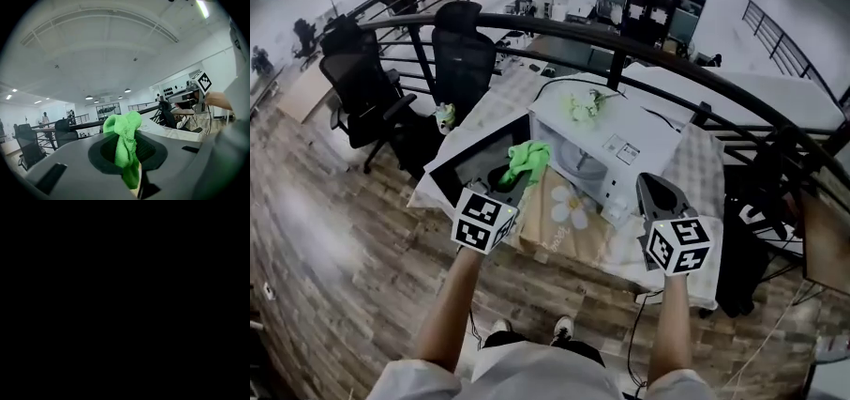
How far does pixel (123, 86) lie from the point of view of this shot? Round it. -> About 5.5 meters.
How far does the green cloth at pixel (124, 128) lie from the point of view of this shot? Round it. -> About 0.1 meters.
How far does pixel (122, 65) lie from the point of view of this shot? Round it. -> About 3.1 meters.
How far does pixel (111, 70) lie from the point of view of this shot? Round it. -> About 3.3 meters.
